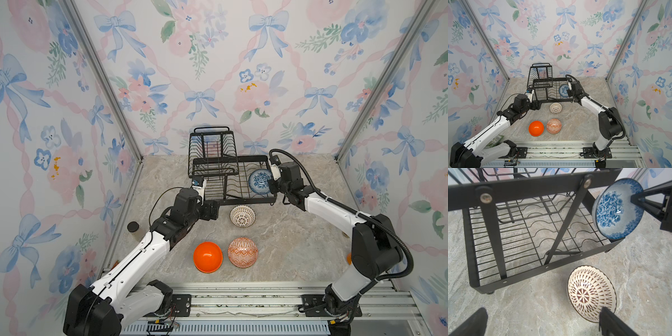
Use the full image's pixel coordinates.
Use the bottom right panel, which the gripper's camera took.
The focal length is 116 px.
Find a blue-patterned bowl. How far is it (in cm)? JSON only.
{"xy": [613, 210], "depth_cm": 29.4}
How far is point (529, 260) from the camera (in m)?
0.33
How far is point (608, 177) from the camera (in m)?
0.13
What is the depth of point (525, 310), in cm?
27.0
